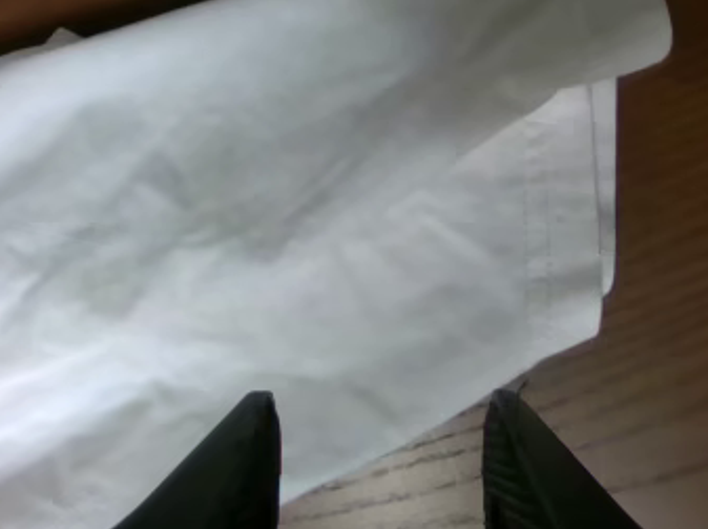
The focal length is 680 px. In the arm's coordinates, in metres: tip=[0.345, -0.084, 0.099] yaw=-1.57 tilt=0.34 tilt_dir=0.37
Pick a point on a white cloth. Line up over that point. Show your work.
White cloth: at (259, 194)
Spot straight below the gripper: (430, 270)
Gap right in the image ≈ -0.052 m
Gap up in the image ≈ 0.022 m
Image right, in the arm's axes = (cos(yaw), sin(yaw)) = (cos(-1.57), sin(-1.57)) = (0.001, -1.000)
Image up, in the arm's axes = (-sin(yaw), cos(yaw)) = (1.000, 0.001)
Move = gap right · image right + gap up · image up = -0.052 · (0.001, -1.000) + 0.022 · (1.000, 0.001) = (0.022, 0.052) m
Goal = tip + move = (0.345, -0.084) + (0.022, 0.052) = (0.367, -0.032) m
Length of the move = √(0.022² + 0.052²) = 0.056 m
Lined up already (within 0.02 m)? 0.056 ≥ 0.02, so no
